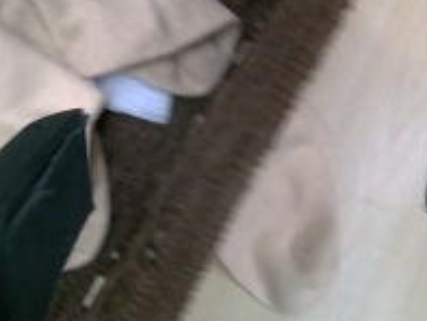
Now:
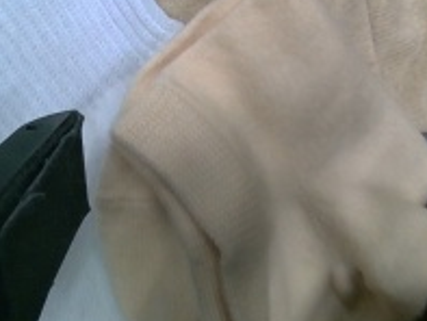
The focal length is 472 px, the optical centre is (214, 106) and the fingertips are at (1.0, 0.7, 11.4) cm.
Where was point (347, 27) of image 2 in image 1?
[16, 26]
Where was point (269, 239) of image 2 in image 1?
out of view
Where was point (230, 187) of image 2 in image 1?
out of view
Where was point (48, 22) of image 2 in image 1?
out of view
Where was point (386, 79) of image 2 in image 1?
[61, 50]
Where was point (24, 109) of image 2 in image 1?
out of view
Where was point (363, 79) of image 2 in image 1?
[21, 55]
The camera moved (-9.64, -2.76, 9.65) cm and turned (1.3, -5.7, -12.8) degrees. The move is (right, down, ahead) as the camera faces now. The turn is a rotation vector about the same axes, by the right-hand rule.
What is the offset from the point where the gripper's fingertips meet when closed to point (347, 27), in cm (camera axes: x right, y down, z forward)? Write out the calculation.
In image 1: (16, 26)
Lens distortion: small
Corrected for the turn = (16, 26) rotated by (-1.3, 5.7, 12.8) degrees = (90, 4)
Parallax in x = 90 − 347 = -257 px
Pixels from centre = 90 − 214 = -124 px
Depth = (focal length × move right − pixels from centre × move ahead) ÷ parallax = (472 × (-9.64) − (-124) × 9.65) ÷ (-257) = (-4550.08 − (-1196.6)) ÷ (-257) = -3353.48 ÷ (-257) = 13.0 cm
Right of the camera = (x − centre x) × depth ÷ focal length = (347 − 214) × 13.0 ÷ 472 = 3.7 cm
Down from the camera = (y − centre y) × depth ÷ focal length = (27 − 106) × 13.0 ÷ 472 = -2.2 cm
From the fingertips = (right, down, depth) − fingertips = (3.7, -2.2, 13.0) − (1.0, 0.7, 11.4) = (2.7, -2.9, 1.6) cm
Between the fingers? no
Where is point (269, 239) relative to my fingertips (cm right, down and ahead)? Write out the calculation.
In image 1: out of view, so can't triangulate
Estimated depth ≈ 12.2 cm
Right of the camera = (x − centre x) × depth ÷ focal length = (269 − 214) × 12.2 ÷ 472 = 1.4 cm
Down from the camera = (y − centre y) × depth ÷ focal length = (239 − 106) × 12.2 ÷ 472 = 3.4 cm
From the fingertips = (right, down, depth) − fingertips = (1.4, 3.4, 12.2) − (1.0, 0.7, 11.4) = (0.4, 2.7, 0.8) cm
Between the fingers? no
